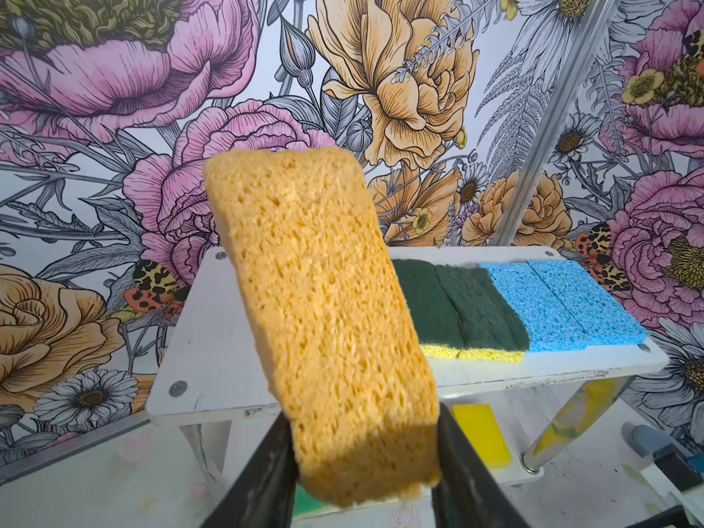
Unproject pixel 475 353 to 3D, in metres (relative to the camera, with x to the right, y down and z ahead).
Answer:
(0.117, 0.079, 0.278)

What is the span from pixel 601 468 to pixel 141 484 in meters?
0.80

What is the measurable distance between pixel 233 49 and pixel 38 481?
0.66 meters

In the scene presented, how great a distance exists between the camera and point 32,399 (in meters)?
0.48

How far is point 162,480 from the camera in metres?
0.49

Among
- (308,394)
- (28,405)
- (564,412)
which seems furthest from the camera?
(28,405)

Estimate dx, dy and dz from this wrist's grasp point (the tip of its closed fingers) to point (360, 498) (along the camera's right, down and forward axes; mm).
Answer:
(-1, 6, -20)

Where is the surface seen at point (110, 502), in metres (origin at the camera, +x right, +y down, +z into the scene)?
(-0.359, 0.332, 0.471)

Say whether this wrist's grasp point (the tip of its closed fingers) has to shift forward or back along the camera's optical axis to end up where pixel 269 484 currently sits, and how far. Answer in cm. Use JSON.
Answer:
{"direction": "back", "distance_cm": 2.6}

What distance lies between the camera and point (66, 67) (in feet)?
1.00

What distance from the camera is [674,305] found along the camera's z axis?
59.5 centimetres

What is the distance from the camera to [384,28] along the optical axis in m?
0.42

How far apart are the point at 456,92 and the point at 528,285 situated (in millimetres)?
379

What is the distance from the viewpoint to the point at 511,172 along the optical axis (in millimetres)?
766

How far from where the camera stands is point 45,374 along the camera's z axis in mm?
467

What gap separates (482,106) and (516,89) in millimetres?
100

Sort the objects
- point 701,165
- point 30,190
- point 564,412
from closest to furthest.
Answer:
point 30,190
point 564,412
point 701,165

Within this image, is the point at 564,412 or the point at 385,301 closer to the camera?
the point at 385,301

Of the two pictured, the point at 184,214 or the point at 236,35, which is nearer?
the point at 236,35

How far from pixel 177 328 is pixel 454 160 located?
0.59 m

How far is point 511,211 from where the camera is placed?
0.84 m

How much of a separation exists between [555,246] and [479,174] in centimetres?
30.1

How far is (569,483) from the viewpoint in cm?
52.5

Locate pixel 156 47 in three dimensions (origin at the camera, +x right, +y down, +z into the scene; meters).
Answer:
(-0.213, -0.221, 0.327)

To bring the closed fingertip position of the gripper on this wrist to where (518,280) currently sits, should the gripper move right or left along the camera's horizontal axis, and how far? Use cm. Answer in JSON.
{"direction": "right", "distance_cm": 20.4}

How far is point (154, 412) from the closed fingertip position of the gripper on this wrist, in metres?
0.20
